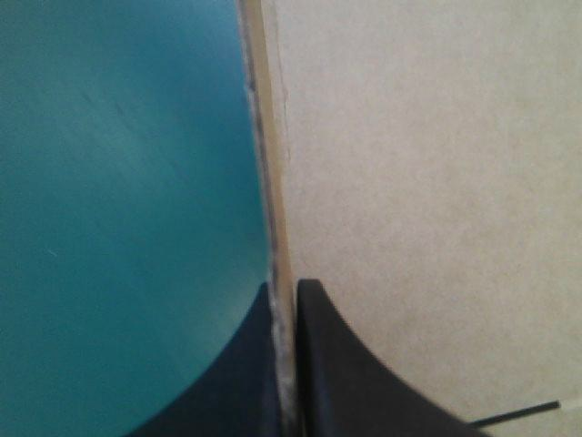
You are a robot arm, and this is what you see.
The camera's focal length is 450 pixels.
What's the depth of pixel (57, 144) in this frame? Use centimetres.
27.2
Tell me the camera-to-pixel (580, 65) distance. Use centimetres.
20.9
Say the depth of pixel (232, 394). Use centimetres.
6.9
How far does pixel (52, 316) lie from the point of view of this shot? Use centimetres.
28.0
